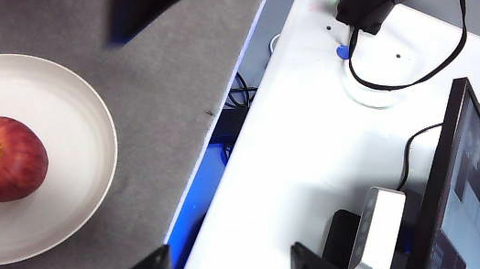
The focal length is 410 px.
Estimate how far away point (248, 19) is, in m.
0.49
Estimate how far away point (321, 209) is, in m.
0.44
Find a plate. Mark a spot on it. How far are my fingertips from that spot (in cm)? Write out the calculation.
Where the fingertips would meet: at (231, 257), depth ≈ 13.3 cm
Plate: at (29, 90), depth ≈ 40.9 cm
Ahead = object depth - fingertip depth = 40.9 - 13.3 = 27.6 cm
Right of the fingertips ≈ -19.7 cm
Down from the fingertips ≈ -10.9 cm
Total distance = √(ahead² + right² + down²) = √(27.6² + (-19.7)² + (-10.9)²) = 35.6 cm
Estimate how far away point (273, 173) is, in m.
0.45
